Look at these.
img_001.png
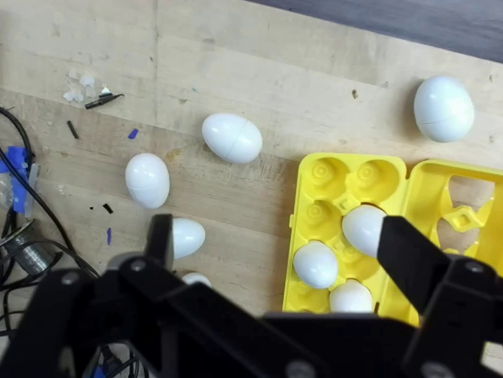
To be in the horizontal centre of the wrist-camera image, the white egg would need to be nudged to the right.
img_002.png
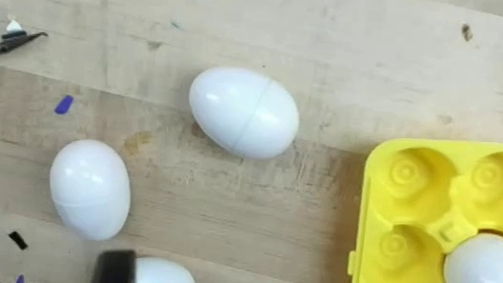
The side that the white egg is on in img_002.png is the left.
